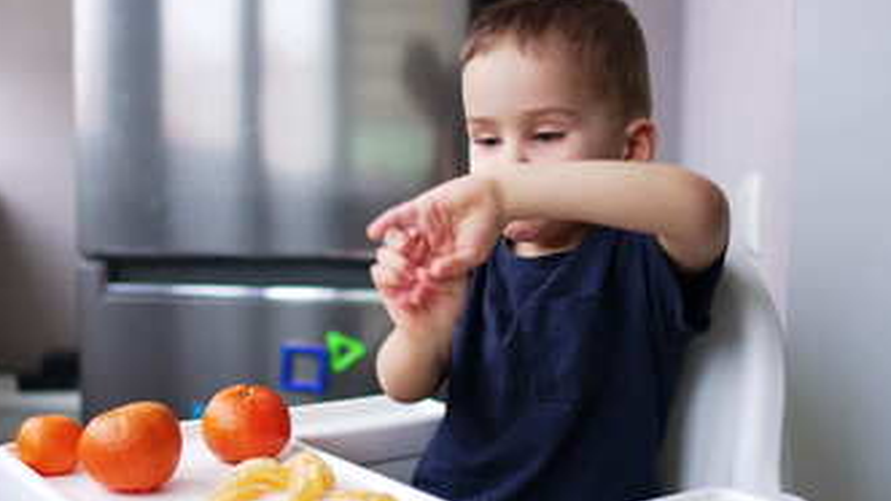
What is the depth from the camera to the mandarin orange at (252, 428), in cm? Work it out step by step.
Edges: (200, 425), (292, 425)
True size across the line of sight ≈ 7.0 cm
Size in the image = 292 - 200 = 92 px
Focal length ≈ 1000 px
Distance = focal length · true size / size in the image = 1000 · 7.0 / 92 = 76.1 cm
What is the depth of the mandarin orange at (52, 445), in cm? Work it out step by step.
Edges: (13, 442), (79, 442)
True size across the line of sight ≈ 4.6 cm
Size in the image = 79 - 13 = 66 px
Distance = focal length · true size / size in the image = 1000 · 4.6 / 66 = 69.7 cm
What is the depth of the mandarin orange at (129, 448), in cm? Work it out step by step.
Edges: (76, 448), (182, 447)
True size across the line of sight ≈ 7.0 cm
Size in the image = √((182 - 76)² + (448 - 447)²) = 106 px
Distance = focal length · true size / size in the image = 1000 · 7.0 / 106 = 66.0 cm
